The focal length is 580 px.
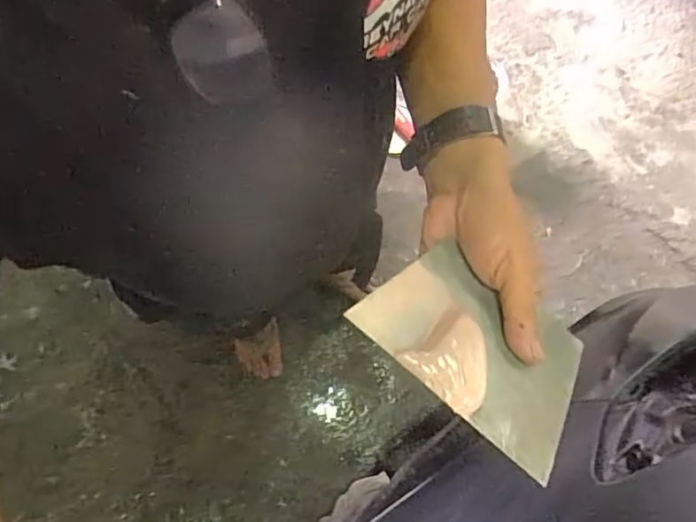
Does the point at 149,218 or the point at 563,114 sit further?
the point at 563,114

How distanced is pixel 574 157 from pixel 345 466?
103.2 cm

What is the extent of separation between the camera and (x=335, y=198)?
59.76 inches

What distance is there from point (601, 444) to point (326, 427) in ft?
3.109

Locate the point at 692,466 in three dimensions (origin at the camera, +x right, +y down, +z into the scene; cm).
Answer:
(28.6, 17.1, 48.3)

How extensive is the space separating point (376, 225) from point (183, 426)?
718 mm

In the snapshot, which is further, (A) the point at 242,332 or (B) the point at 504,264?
(A) the point at 242,332

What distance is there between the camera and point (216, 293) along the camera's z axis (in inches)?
57.24

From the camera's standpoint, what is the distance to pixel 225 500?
4.628 feet

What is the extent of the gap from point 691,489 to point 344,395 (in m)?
1.020

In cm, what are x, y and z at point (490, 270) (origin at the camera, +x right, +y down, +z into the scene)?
(9.0, 0.6, 36.7)

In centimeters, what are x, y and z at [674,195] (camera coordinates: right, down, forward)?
(92.1, -18.6, 164.0)

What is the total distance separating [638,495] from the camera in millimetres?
486

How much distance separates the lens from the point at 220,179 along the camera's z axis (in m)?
1.449

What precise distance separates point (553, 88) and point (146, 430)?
4.704ft

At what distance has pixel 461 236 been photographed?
0.382 meters

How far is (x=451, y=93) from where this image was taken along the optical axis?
1.361 ft

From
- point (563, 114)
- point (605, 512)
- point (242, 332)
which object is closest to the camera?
point (605, 512)

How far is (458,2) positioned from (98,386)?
4.410 ft

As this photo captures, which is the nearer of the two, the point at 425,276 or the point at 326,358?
the point at 425,276

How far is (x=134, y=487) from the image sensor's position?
4.580ft

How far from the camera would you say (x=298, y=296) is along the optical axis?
4.916 feet

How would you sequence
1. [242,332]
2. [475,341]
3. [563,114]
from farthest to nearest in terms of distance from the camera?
1. [563,114]
2. [242,332]
3. [475,341]
